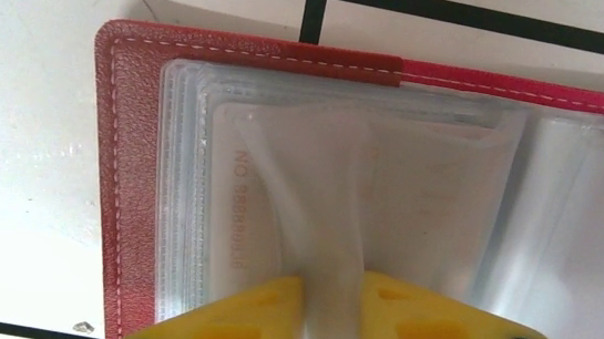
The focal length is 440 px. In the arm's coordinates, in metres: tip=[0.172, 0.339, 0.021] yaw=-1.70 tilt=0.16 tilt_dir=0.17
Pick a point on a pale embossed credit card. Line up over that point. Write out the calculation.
Pale embossed credit card: at (254, 237)
Spot straight below the gripper: (327, 298)
Error right in the picture ≈ -0.016 m
Error up in the picture ≈ 0.013 m
Picture right, in the arm's axes = (cos(yaw), sin(yaw)) = (cos(-1.70), sin(-1.70)) = (-0.129, -0.992)
Picture up, in the arm's axes = (-sin(yaw), cos(yaw)) = (0.992, -0.129)
Move = error right * picture right + error up * picture up = -0.016 * (-0.129, -0.992) + 0.013 * (0.992, -0.129) = (0.015, 0.014) m
Goal = tip + move = (0.172, 0.339) + (0.015, 0.014) = (0.187, 0.353) m
Distance to move = sqrt(0.015^2 + 0.014^2) = 0.021 m
Lined up before moving (within 0.02 m)? 0.021 >= 0.02, so no
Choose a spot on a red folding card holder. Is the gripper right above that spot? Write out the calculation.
Red folding card holder: at (131, 186)
Spot straight below the gripper: (327, 298)
Error right in the picture ≈ -0.042 m
Error up in the picture ≈ 0.024 m
Picture right, in the arm's axes = (cos(yaw), sin(yaw)) = (cos(-1.70), sin(-1.70)) = (-0.129, -0.992)
Picture up, in the arm's axes = (-sin(yaw), cos(yaw)) = (0.992, -0.129)
Move = error right * picture right + error up * picture up = -0.042 * (-0.129, -0.992) + 0.024 * (0.992, -0.129) = (0.029, 0.039) m
Goal = tip + move = (0.172, 0.339) + (0.029, 0.039) = (0.201, 0.378) m
Distance to move = sqrt(0.029^2 + 0.039^2) = 0.049 m
Lined up (within 0.02 m)? 0.049 >= 0.02, so no
